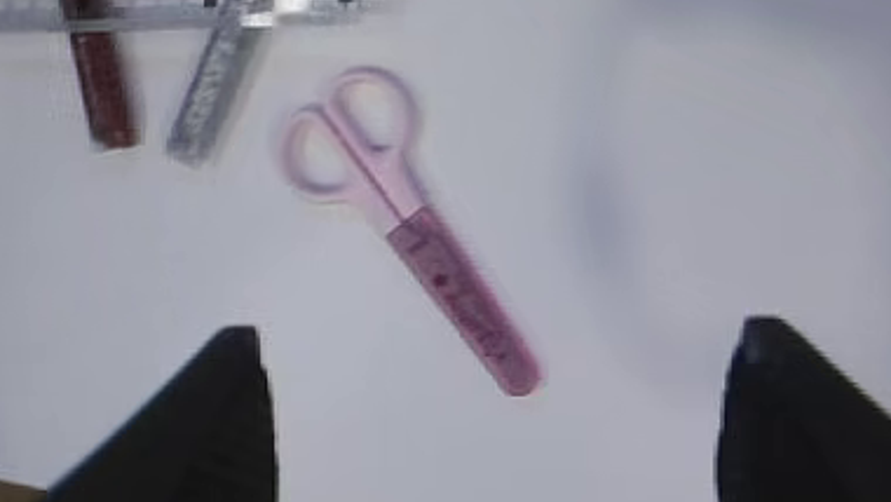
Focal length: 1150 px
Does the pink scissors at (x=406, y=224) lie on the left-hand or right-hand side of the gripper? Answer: Left, that's it.
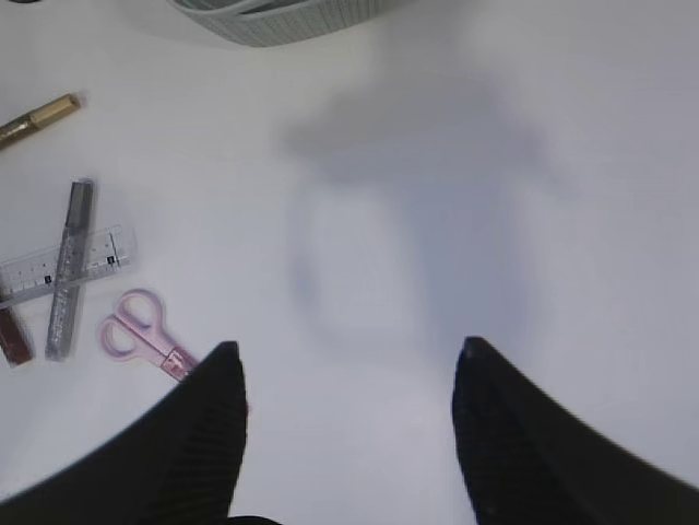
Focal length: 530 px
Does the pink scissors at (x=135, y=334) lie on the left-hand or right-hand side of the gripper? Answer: Left, that's it.
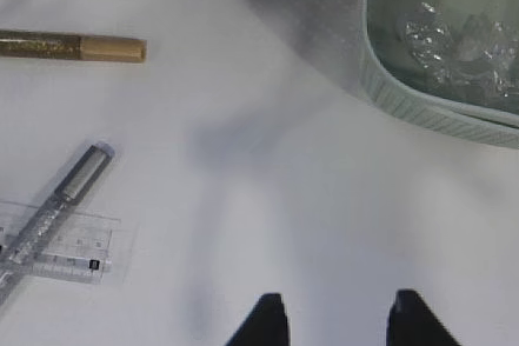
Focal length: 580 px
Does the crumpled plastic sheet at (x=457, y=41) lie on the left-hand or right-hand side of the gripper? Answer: Right, that's it.
